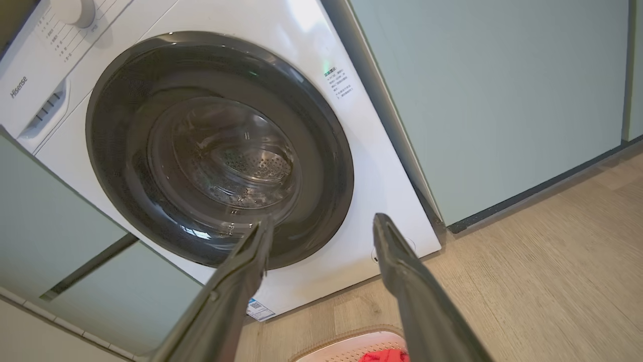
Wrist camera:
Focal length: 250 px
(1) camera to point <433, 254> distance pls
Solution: Its depth is about 0.664 m.
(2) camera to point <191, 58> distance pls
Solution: Its depth is about 0.373 m.
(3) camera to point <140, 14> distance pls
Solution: Its depth is about 0.360 m.
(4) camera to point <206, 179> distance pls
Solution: Its depth is about 0.538 m.
